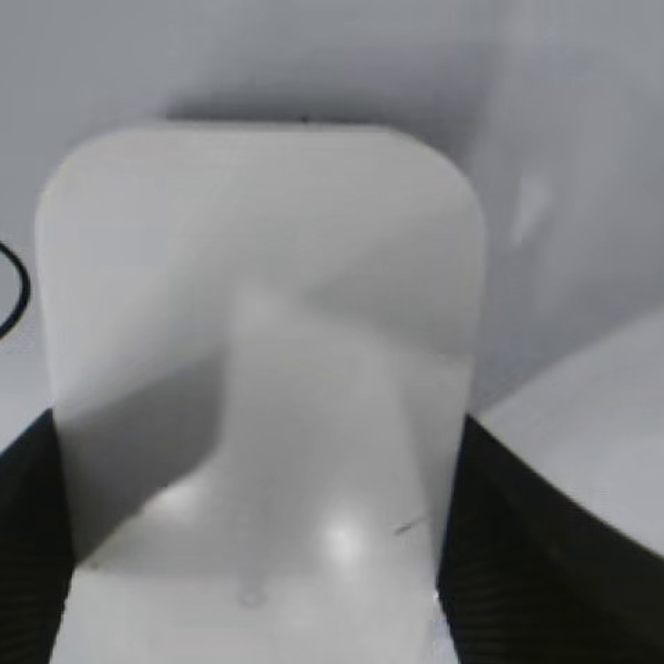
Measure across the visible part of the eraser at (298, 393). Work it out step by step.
True size: about 6.1 cm
Edge pixels: (51, 393), (468, 393)
Size in the image = 468 - 51 = 417 px
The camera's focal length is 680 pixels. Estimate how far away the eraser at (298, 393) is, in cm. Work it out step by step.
Depth = focal length * true size / size in the image = 680 * 6.1 / 417 = 9.9 cm
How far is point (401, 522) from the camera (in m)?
0.10
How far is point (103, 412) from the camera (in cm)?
10.2
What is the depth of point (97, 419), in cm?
10.2
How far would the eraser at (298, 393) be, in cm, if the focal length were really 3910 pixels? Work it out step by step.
Depth = focal length * true size / size in the image = 3910 * 6.1 / 417 = 57.2 cm
